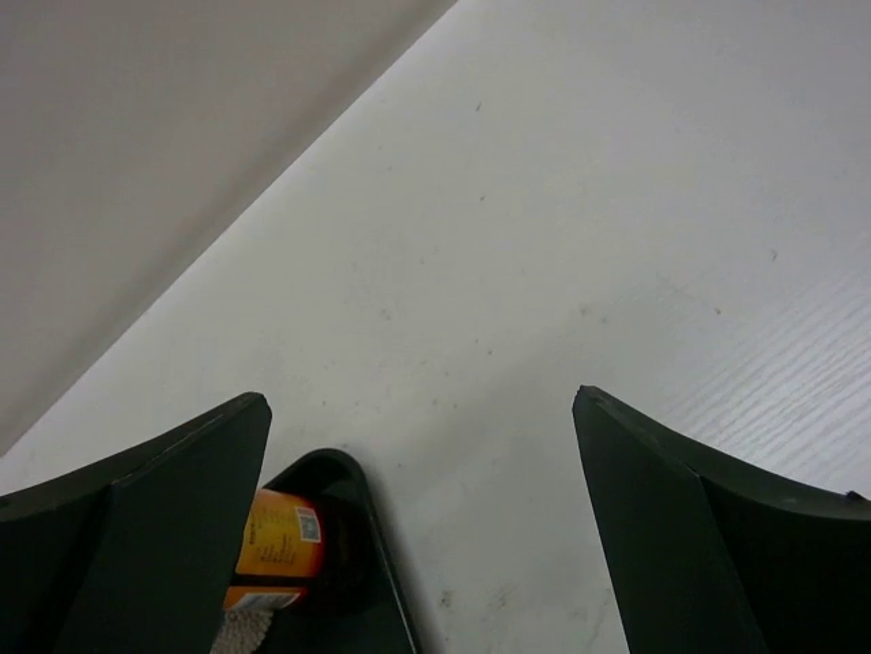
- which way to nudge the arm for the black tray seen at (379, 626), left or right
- Left
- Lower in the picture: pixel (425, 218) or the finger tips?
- The finger tips
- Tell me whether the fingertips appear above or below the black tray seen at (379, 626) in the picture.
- Above
